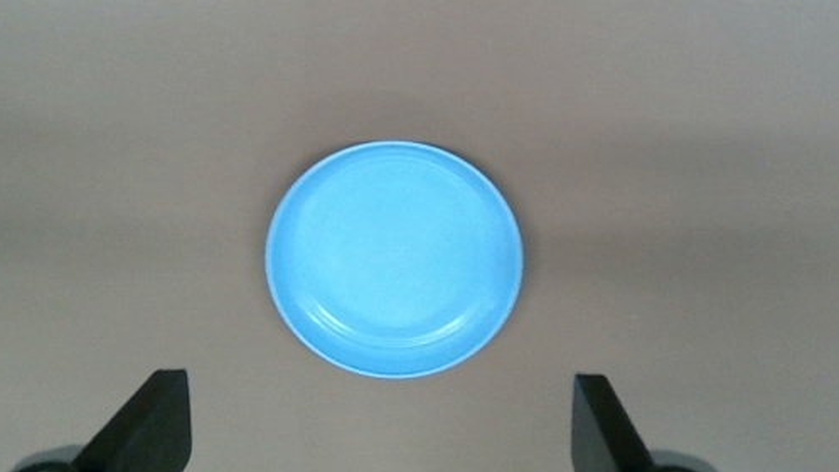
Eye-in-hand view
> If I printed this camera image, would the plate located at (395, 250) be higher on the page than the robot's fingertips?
yes
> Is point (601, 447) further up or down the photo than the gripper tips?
down
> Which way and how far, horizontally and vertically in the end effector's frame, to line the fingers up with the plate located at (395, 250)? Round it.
left 1 centimeter, down 6 centimeters
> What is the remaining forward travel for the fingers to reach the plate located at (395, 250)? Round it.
36 centimeters
